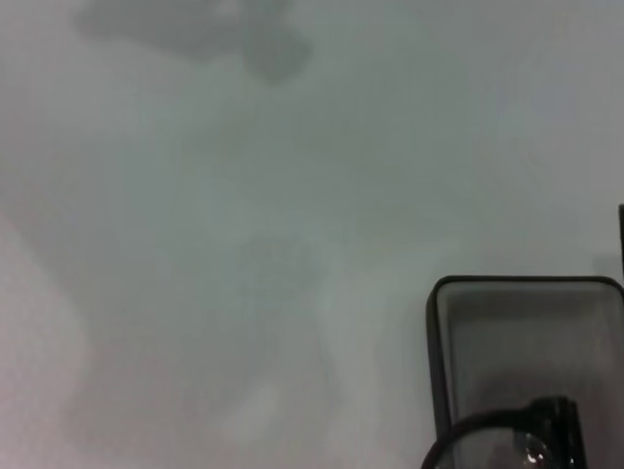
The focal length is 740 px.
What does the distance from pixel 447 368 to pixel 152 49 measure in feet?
0.558

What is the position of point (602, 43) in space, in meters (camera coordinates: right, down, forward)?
(0.126, -0.083, 0.323)

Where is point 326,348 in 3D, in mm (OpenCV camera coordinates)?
(5, 39, 259)

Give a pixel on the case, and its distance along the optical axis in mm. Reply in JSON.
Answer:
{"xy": [512, 322], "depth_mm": 248}

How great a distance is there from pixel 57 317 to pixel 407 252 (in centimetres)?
12.5

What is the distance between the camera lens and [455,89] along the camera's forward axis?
1.006 ft

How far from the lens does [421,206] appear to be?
0.284 meters

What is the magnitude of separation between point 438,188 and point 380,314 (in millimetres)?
57

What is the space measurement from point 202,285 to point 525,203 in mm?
127

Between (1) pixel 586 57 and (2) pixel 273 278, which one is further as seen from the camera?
(1) pixel 586 57

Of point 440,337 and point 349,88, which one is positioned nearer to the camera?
point 440,337

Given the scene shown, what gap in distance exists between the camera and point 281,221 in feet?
0.906

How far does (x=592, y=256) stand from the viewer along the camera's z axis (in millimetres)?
281

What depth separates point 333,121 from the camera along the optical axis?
295mm

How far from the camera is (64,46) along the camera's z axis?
298 millimetres

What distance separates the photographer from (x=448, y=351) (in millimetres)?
243

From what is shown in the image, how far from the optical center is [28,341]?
0.252 meters
